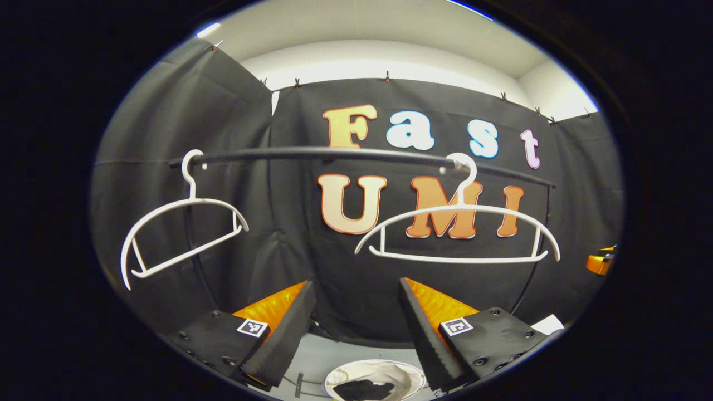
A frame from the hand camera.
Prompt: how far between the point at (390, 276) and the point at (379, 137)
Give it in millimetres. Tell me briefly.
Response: Close to 814 mm.

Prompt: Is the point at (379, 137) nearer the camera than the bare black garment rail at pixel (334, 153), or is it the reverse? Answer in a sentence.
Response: The bare black garment rail at pixel (334, 153) is nearer the lens.

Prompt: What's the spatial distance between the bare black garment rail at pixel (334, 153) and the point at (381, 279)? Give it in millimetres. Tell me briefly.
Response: 845 mm

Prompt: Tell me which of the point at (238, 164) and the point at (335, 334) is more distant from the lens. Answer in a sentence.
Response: My answer is the point at (335, 334).

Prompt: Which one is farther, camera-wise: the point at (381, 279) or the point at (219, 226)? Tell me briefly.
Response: the point at (381, 279)

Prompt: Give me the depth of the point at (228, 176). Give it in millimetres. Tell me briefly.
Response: Estimated at 625 mm.

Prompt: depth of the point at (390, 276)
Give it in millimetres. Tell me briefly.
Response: Depth: 842 mm.

